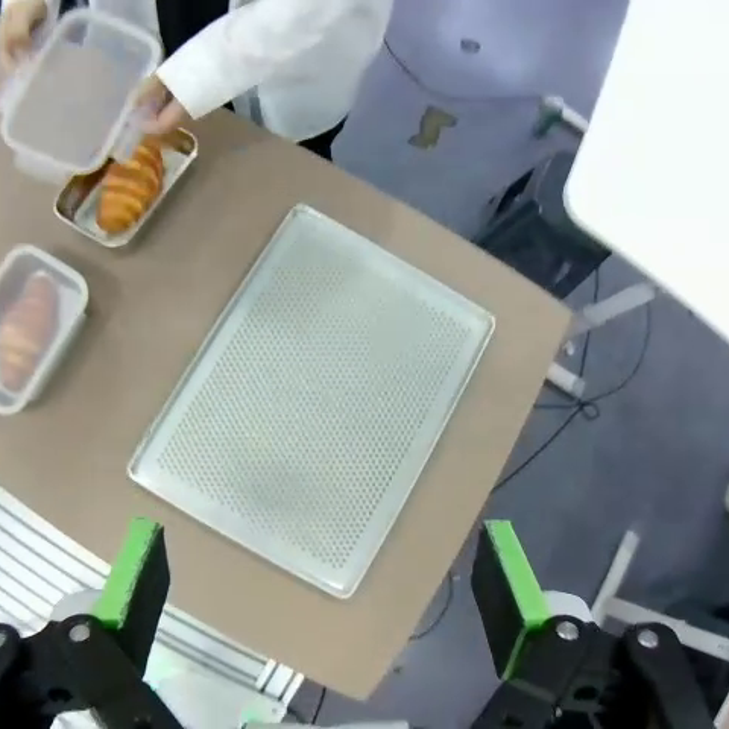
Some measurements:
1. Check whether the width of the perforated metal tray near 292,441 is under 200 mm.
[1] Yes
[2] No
2
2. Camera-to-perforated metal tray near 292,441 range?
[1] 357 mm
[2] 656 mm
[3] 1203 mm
2
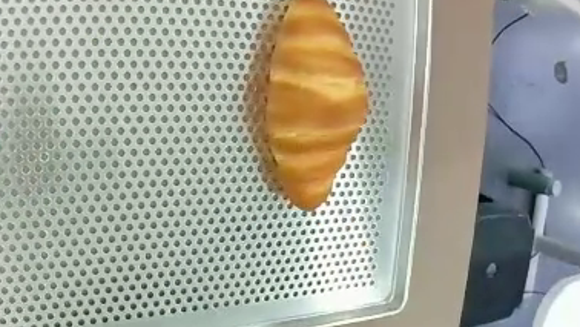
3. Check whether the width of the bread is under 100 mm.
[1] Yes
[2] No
1
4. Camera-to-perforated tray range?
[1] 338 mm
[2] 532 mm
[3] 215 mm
1
